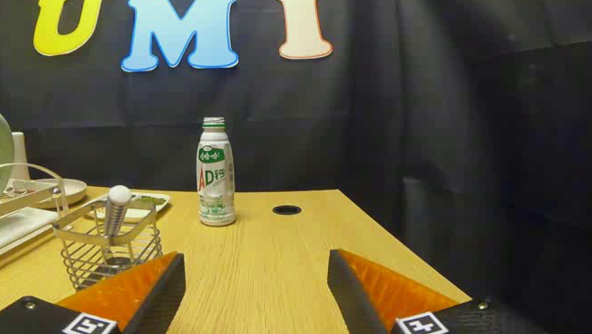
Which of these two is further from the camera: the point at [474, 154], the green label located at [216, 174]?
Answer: My answer is the point at [474, 154].
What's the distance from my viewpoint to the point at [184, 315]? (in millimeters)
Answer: Looks like 220mm.
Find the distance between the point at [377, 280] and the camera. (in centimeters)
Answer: Estimated at 11.9cm.
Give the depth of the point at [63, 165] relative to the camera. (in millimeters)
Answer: Close to 689mm.
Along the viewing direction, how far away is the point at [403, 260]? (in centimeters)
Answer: About 34.5cm.
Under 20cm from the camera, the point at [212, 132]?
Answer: No.
